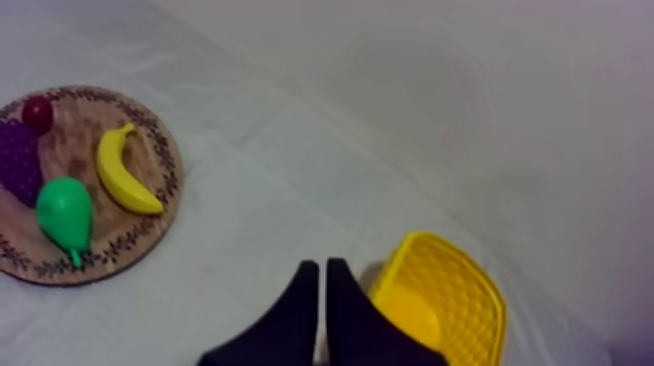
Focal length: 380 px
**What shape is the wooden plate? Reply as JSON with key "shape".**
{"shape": "round"}

**Camera-to-point at (551, 202) range? Answer in a sentence.**
The camera is separated from the point at (551, 202) by 0.588 m.

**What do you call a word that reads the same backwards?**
A palindrome

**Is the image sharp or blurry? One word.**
Blurry

**What's the depth to the point at (181, 199)? Answer in a sentence.**
The estimated depth of the point at (181, 199) from the camera is 0.414 m.

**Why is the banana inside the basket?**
It isn't; it's on the round plate.

**Identify whichever of the point at (546, 323) and the yellow basket at (466, 293) lies farther from the camera. Answer in a sentence.**
Checking the point at (546, 323) against the yellow basket at (466, 293), the farther from the camera turns out to be the point at (546, 323).

